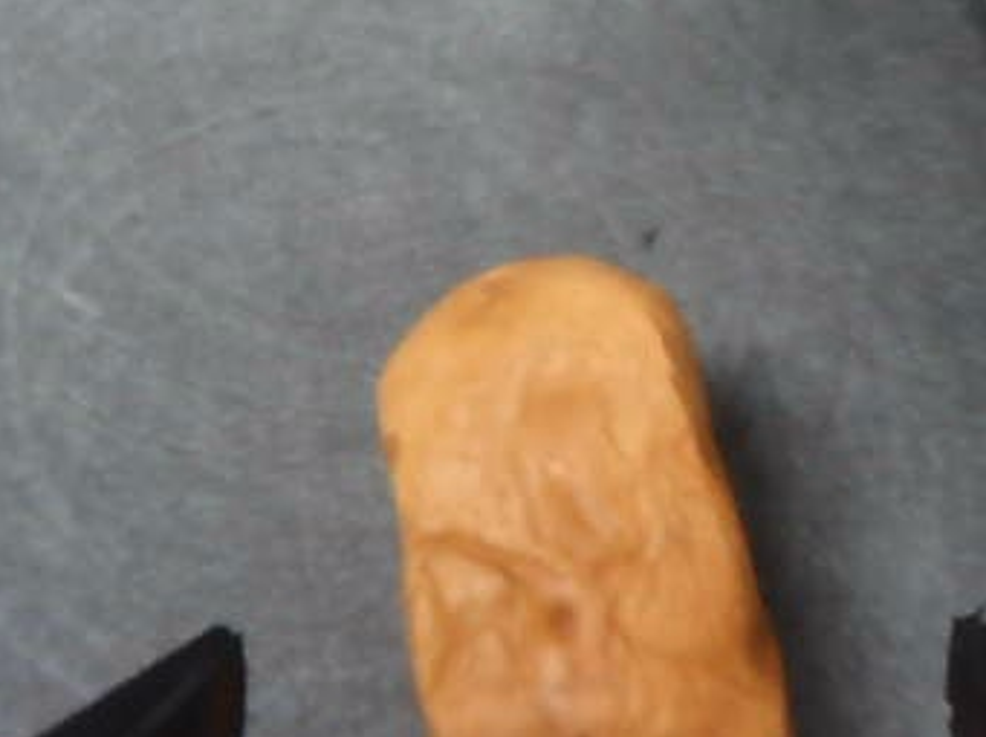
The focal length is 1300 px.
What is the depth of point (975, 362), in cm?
23.0
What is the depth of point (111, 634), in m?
0.21
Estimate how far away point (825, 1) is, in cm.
25.7
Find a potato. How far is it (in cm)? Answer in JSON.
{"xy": [594, 654], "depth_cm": 16.0}
